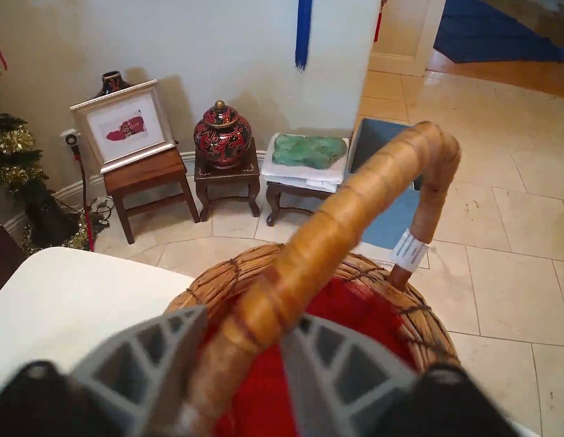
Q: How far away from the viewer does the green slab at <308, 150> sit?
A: That's 127.9 centimetres.
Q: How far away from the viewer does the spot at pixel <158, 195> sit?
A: That's 140.1 centimetres.
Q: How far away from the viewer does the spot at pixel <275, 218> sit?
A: That's 144.8 centimetres.
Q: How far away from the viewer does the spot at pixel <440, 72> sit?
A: That's 254.2 centimetres.
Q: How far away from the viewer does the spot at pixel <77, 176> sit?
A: That's 135.2 centimetres.
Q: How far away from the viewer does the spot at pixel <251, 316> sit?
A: That's 9.6 centimetres.
